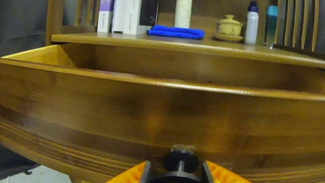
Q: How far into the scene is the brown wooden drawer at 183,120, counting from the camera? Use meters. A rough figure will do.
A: around 0.15 m
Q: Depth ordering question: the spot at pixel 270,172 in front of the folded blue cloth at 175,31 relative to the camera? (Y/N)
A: Y
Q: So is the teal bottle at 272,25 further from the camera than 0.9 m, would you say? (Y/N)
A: N
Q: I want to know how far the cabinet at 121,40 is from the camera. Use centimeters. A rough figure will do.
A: around 30 cm
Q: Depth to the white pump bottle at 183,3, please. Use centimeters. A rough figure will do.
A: around 49 cm
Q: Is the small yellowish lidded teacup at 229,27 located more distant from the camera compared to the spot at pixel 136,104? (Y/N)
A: Y
